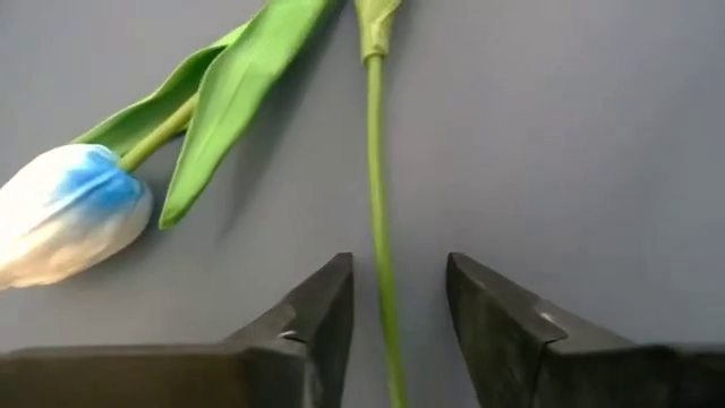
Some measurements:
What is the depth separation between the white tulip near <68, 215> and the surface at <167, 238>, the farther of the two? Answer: roughly 3.1cm
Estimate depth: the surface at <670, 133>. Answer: roughly 12.0cm
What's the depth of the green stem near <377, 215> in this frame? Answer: roughly 11.6cm
